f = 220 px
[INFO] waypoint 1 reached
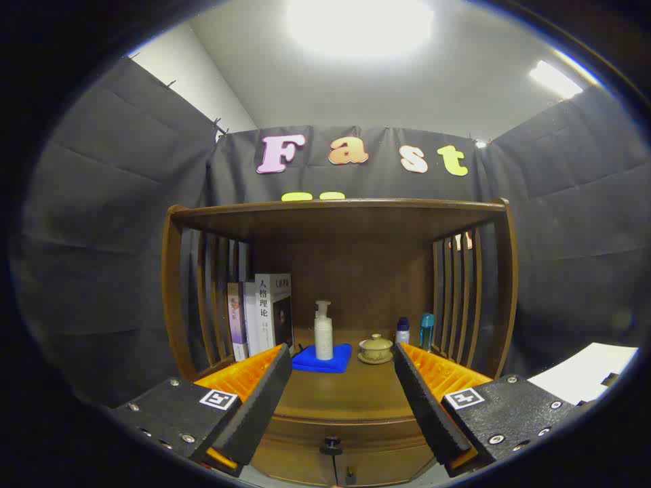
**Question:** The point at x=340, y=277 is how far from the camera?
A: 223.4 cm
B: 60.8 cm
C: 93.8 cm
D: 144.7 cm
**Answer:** B

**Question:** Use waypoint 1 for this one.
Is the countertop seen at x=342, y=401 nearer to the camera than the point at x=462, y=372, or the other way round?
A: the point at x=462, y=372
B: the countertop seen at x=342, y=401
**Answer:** A

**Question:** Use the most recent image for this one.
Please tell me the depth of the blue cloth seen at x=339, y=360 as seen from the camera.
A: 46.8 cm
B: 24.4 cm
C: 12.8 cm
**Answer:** A

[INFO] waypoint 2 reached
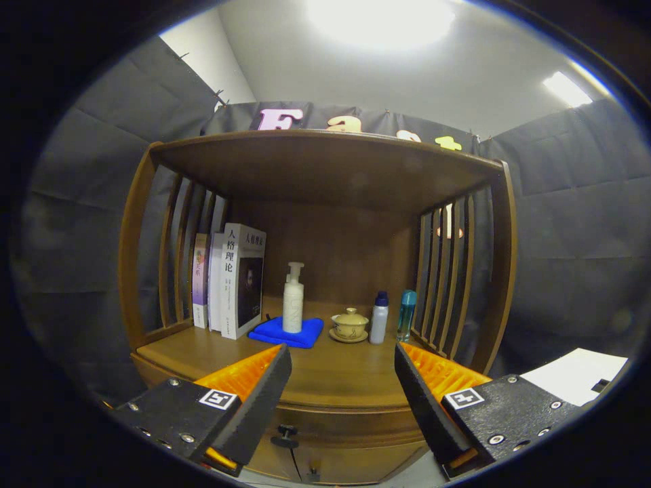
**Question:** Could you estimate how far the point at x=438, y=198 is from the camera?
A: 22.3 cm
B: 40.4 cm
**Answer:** B

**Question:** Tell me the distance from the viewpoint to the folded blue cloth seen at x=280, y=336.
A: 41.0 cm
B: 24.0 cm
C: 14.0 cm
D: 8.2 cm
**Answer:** A

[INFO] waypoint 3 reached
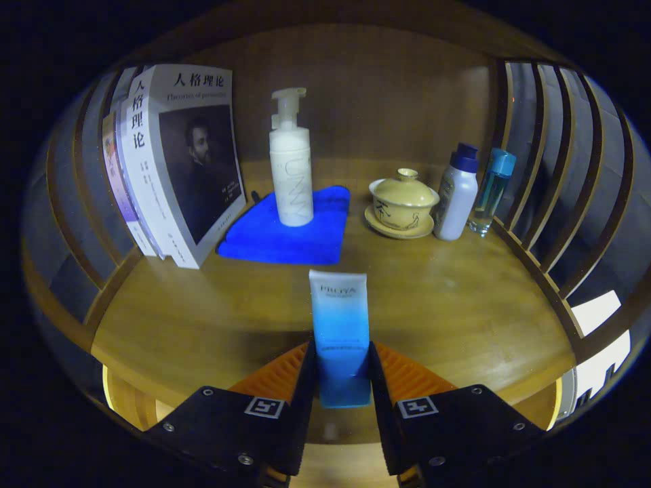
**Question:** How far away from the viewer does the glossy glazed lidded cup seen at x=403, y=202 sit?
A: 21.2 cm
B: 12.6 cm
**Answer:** A

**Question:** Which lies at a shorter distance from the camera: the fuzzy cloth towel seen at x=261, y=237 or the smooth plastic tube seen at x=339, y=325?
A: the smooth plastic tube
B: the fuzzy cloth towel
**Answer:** A

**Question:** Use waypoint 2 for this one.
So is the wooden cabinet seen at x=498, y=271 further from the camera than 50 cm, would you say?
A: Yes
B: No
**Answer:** B

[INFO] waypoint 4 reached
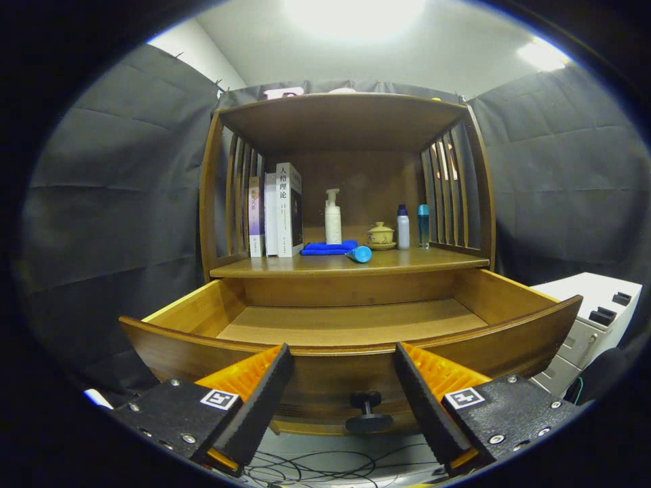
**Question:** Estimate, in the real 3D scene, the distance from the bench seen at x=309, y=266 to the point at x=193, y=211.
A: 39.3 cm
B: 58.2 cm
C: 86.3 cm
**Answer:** C

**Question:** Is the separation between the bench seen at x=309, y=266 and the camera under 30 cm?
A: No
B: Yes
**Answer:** A

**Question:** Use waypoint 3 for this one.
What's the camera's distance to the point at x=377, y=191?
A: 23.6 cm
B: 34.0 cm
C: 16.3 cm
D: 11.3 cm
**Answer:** A

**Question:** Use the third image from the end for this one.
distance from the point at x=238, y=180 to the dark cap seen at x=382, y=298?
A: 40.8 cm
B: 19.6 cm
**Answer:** A

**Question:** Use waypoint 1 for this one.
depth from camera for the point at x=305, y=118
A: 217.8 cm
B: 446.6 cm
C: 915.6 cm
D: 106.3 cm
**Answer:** A

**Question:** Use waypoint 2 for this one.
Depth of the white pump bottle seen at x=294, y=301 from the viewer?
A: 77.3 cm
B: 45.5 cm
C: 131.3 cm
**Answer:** B

